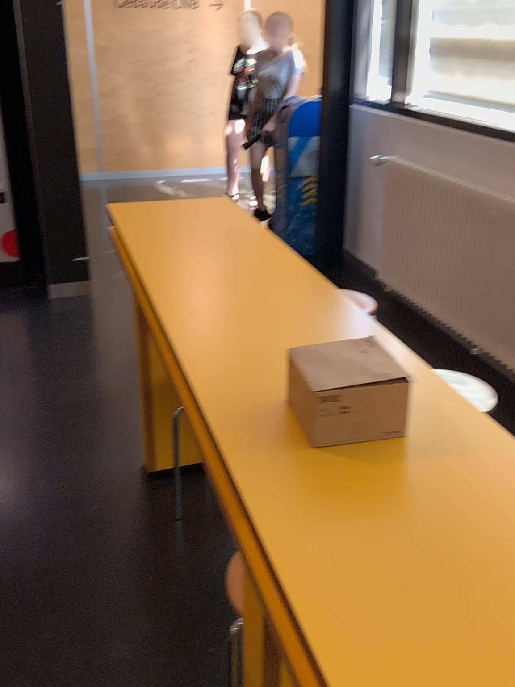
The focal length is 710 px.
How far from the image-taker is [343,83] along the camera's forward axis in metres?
4.33

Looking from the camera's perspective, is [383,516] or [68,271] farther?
[68,271]

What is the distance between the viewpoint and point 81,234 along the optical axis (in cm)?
434

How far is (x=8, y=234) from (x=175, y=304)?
2955 millimetres

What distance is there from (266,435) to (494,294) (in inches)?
91.9

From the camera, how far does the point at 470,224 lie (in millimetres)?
3361

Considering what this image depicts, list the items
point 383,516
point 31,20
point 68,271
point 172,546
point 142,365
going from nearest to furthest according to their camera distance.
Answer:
point 383,516, point 172,546, point 142,365, point 31,20, point 68,271

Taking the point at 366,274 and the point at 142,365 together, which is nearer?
the point at 142,365

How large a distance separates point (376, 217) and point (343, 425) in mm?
3384

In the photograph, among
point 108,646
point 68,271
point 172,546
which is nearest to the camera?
point 108,646

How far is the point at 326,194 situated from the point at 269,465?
12.2ft

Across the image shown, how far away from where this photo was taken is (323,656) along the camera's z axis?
32.4 inches

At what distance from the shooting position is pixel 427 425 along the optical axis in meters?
1.27

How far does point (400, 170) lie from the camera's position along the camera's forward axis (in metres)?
3.94

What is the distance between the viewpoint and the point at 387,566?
0.95 m

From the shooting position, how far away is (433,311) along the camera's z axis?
387 cm

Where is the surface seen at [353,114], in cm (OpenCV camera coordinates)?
(62, -147, 450)

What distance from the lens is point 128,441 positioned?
2.88 meters

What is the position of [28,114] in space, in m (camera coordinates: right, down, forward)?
(-1.31, -1.31, 4.05)

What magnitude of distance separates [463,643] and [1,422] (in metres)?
2.54

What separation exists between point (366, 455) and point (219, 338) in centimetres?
54

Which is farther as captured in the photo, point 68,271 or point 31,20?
point 68,271

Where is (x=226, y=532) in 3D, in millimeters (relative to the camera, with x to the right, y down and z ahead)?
(-100, 604, 2329)
